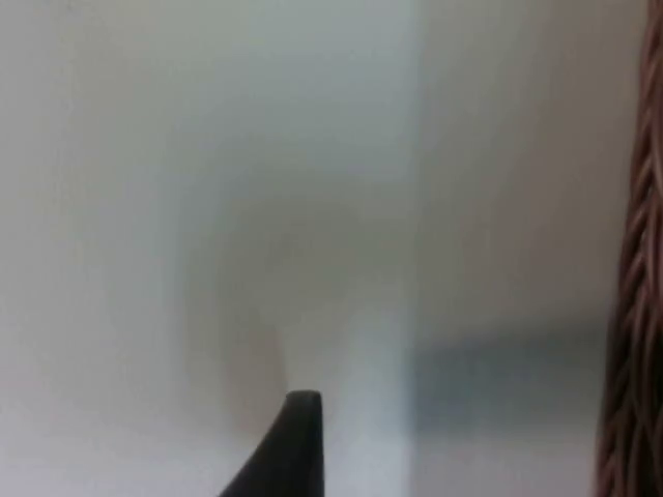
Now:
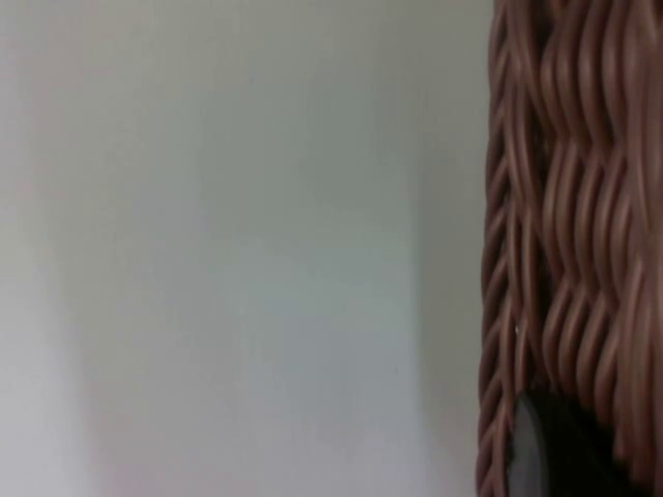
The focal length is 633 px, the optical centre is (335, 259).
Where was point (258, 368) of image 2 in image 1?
out of view
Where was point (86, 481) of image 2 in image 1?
out of view
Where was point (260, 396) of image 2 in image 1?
out of view
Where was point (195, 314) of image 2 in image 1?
out of view
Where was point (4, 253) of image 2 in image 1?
out of view
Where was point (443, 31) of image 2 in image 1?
out of view
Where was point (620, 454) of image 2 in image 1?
on the gripper
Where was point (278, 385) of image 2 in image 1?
out of view
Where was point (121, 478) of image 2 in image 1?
out of view
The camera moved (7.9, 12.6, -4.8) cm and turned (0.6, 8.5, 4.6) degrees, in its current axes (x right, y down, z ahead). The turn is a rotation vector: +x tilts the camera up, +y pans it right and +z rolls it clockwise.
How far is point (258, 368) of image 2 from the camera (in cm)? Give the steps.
Same point in image 1: out of view, so can't triangulate
Depth by eye ≈ 23.1 cm
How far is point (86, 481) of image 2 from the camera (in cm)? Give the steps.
Same point in image 1: out of view, so can't triangulate
Depth by eye ≈ 21.2 cm
